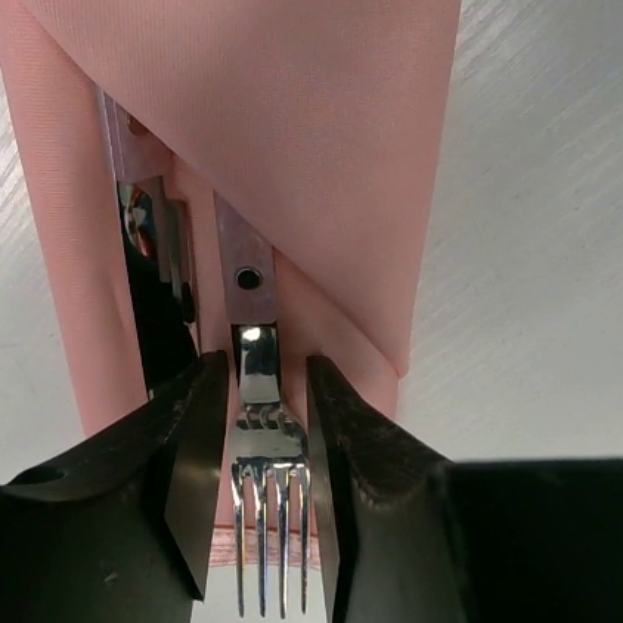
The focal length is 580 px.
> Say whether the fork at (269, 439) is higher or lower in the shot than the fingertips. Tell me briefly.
In the shot, the fork at (269, 439) appears lower than the fingertips.
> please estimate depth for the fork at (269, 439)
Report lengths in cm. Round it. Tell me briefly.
16 centimeters from the camera.
